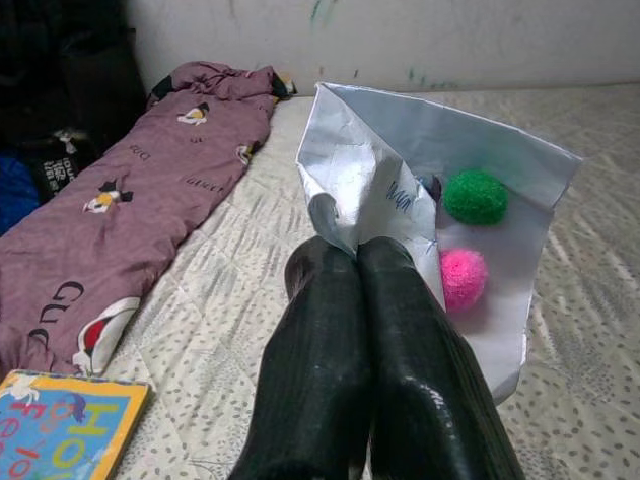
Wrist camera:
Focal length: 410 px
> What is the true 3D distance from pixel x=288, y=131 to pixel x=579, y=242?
approx. 77.6 cm
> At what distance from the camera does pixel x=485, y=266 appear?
approx. 13.7 cm
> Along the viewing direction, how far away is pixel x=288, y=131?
approx. 116.4 cm
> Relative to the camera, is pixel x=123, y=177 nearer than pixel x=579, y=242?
no
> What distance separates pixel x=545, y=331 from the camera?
approx. 53.0 cm
